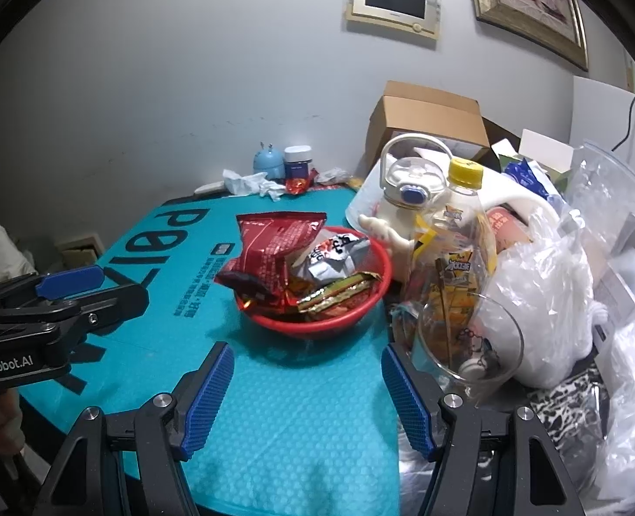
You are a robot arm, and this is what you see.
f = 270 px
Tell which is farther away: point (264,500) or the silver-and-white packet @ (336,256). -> silver-and-white packet @ (336,256)
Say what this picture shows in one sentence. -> Your open gripper faces a messy table with a red bowl of snack packets on a turquoise mailer, beside a bottle, a glass and crumpled plastic bags.
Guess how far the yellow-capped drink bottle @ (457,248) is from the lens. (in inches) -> 7.3
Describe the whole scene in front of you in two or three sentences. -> A cluttered table against a pale wall holds a red bowl of wrapped snack packets resting on a turquoise padded mailer with black print. To the right are a yellow-capped bottle, a clear glass, a jar, plastic bags and an open cardboard box. Black gripper jaws with blue pads reach in from the bottom, and part of another similar gripper shows at the left.
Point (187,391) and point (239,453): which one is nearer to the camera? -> point (187,391)
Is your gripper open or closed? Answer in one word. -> Open
